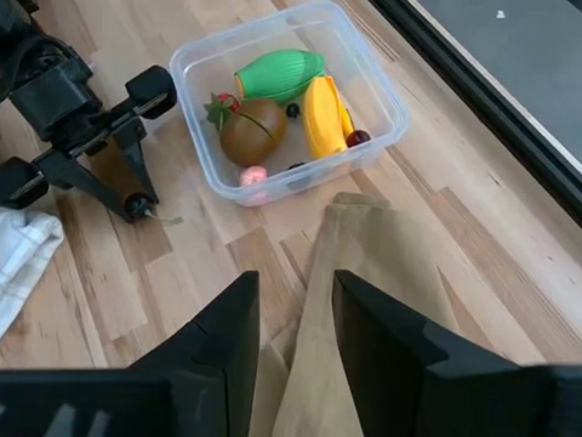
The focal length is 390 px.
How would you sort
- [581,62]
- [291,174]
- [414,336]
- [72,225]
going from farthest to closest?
[581,62] > [72,225] > [291,174] > [414,336]

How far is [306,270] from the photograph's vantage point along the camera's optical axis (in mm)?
344

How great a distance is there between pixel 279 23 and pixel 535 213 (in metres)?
0.297

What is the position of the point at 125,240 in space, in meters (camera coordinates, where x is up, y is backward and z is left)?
(-0.021, -0.358, 0.155)

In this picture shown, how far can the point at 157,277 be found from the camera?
0.344 metres

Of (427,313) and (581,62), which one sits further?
(581,62)

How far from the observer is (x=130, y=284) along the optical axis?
342 millimetres

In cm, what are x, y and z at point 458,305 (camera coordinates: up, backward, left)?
(-7.0, -32.6, -13.5)

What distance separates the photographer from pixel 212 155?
15.32 inches

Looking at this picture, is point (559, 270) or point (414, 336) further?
point (559, 270)

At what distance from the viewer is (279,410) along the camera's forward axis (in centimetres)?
29.9

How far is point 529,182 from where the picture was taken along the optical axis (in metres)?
0.371

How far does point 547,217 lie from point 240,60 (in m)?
0.332

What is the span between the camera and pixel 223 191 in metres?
0.307

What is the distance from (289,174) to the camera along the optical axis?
12.02 inches

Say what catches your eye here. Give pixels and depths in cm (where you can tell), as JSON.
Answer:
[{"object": "tan cloth", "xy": [377, 279]}, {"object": "tupperware", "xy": [285, 103], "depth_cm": 39.3}, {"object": "yellow banana", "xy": [326, 115], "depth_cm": 35.9}, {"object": "red berry", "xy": [355, 137]}]

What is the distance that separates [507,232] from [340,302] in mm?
310

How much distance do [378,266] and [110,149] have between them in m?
0.289
